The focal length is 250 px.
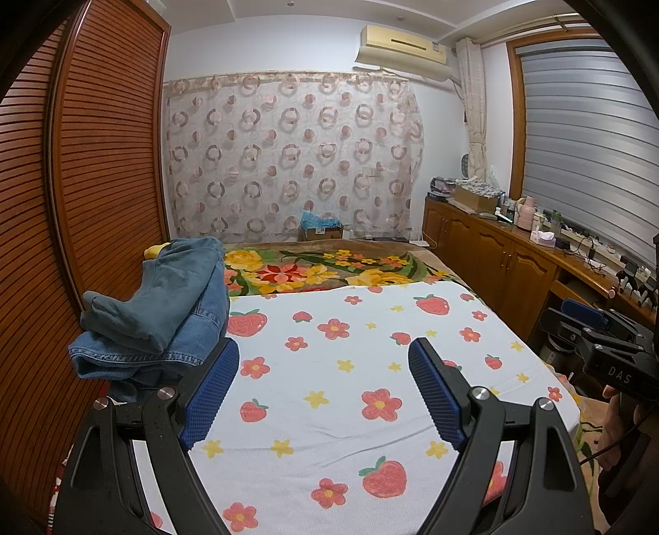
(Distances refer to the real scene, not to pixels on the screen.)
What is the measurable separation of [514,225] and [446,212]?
2.059ft

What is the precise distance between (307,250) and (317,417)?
3.977ft

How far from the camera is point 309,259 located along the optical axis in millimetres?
1346

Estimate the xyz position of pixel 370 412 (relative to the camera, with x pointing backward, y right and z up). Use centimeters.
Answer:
(-28.1, 5.8, -16.7)

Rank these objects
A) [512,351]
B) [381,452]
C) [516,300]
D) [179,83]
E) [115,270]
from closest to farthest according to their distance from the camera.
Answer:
1. [381,452]
2. [512,351]
3. [115,270]
4. [516,300]
5. [179,83]

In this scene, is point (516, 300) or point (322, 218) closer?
point (516, 300)

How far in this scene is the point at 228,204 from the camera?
6.521 feet

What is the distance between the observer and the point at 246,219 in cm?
206.8

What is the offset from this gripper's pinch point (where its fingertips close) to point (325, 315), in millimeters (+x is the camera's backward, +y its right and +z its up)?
(-337, 4, -34)

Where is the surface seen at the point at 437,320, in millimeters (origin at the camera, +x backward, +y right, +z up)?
(-453, 220, -82)

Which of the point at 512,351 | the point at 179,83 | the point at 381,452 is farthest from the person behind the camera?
the point at 179,83

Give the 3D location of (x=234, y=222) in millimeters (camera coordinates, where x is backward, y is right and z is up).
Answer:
(-2060, -755, 474)

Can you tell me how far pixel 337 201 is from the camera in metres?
2.120

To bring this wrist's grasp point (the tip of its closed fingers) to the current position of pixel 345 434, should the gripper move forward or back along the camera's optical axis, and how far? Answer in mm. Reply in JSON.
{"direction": "forward", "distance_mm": 123}

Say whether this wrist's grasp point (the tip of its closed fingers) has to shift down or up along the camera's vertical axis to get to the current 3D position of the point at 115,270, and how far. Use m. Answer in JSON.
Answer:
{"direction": "up", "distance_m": 0.063}

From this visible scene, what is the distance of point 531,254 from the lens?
3.654 ft

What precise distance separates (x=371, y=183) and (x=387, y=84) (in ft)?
3.137

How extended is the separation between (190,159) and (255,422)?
2160 millimetres

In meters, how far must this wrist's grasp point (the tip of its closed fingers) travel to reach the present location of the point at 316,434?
0.189

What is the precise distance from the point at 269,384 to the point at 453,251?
1.975 m

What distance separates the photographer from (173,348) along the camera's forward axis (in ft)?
0.763

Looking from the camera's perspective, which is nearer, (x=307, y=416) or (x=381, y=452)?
(x=381, y=452)

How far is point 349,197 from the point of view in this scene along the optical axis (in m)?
2.118

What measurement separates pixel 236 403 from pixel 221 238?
2041mm

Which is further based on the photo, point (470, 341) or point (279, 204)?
point (279, 204)

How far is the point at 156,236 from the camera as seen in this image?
1.033 metres

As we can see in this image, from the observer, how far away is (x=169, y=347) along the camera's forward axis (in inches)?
9.12
